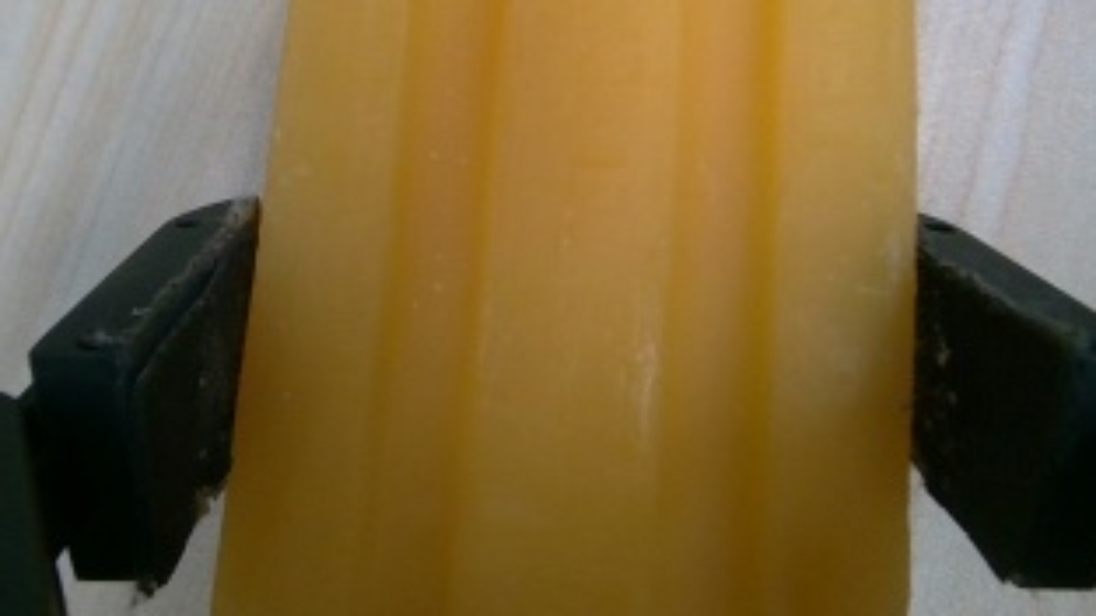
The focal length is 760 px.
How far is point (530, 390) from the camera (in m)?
0.074
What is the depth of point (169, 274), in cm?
7.4
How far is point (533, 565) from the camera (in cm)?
7.2
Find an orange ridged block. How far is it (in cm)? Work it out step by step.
Location: (590, 250)
Endpoints: (262, 235), (910, 245)
Apparent size = sqrt((910 - 262)^2 + (245 - 235)^2) = 648 px
Actual size ≈ 6.6 cm
Depth = focal length * actual size / apparent size = 760 * 6.6 / 648 = 7.7 cm
